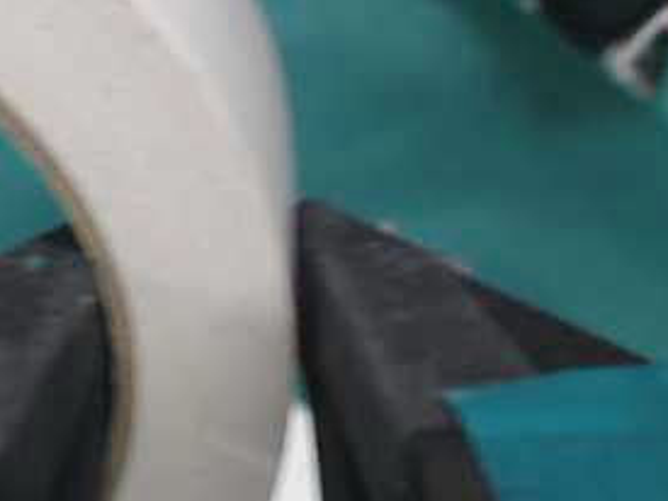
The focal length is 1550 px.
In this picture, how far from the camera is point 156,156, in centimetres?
11.7 centimetres

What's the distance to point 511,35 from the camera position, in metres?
0.395 metres

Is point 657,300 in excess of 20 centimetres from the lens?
yes

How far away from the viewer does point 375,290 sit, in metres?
0.119 metres

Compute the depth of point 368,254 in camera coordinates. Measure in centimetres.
12.9 centimetres

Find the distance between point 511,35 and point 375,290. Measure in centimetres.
28.5 centimetres

